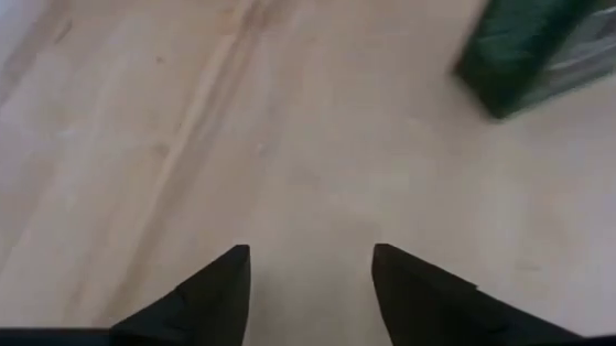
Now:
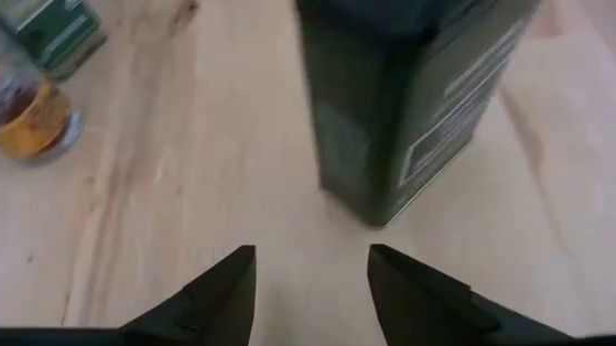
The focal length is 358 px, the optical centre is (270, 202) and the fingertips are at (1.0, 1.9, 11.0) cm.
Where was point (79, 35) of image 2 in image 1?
out of view
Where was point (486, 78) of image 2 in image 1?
out of view
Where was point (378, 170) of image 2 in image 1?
[536, 52]
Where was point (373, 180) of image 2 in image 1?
[523, 64]
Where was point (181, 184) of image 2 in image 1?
[315, 35]
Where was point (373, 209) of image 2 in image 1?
[499, 102]
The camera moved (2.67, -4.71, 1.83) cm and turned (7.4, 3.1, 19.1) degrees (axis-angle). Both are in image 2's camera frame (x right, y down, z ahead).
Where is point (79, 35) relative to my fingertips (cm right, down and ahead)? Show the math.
Same point in image 1: out of view, so can't triangulate
Depth by eye ≈ 19.2 cm
Right of the camera ≈ -10.4 cm
Down from the camera ≈ -9.1 cm
From the fingertips = (right, down, depth) - fingertips = (-10.4, -9.1, 19.2) - (1.0, 1.9, 11.0) = (-11.4, -11.0, 8.2) cm
Is that point where the fingertips would close? no
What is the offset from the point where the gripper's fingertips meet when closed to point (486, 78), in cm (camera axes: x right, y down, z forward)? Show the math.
Same point in image 1: out of view, so can't triangulate
Depth by eye ≈ 9.5 cm
Right of the camera = (x - centre x) · depth / focal length = (486 - 270) · 9.5 / 358 = 5.7 cm
Down from the camera = (y - centre y) · depth / focal length = (78 - 202) · 9.5 / 358 = -3.3 cm
From the fingertips = (right, down, depth) - fingertips = (5.7, -3.3, 9.5) - (1.0, 1.9, 11.0) = (4.7, -5.2, -1.5) cm
Is that point where the fingertips would close? no
